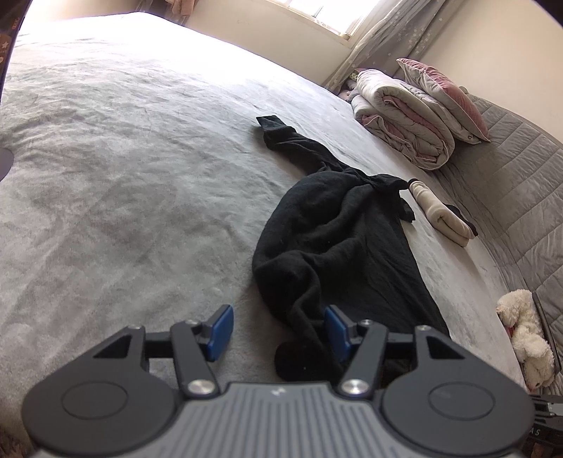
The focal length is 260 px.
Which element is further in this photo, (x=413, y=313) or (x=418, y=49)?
(x=418, y=49)

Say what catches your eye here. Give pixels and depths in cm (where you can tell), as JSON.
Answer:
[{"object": "rolled duvet", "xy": [404, 116], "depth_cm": 96.1}, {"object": "white plush toy", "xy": [524, 331]}]

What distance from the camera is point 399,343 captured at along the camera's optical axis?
9.0 centimetres

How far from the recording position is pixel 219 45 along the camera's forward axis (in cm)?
94.0

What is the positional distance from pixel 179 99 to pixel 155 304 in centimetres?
35.0

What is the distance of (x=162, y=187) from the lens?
0.208 metres

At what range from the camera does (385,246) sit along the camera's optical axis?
328 mm

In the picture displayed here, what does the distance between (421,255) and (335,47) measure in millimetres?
2434

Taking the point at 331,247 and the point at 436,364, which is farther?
the point at 331,247

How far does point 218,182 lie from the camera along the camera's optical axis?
25.4cm

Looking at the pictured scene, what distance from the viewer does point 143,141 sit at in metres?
0.235

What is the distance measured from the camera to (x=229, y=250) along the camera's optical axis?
8.03 inches

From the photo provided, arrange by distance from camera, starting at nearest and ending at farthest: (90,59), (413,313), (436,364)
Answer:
(436,364) → (413,313) → (90,59)

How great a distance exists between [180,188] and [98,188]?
0.075 metres

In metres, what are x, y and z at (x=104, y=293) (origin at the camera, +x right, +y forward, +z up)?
(-0.102, 0.130, -0.027)

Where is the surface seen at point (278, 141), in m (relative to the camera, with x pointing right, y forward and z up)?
(0.001, 0.366, 0.156)

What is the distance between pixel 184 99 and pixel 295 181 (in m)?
0.235

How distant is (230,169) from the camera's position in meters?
0.281
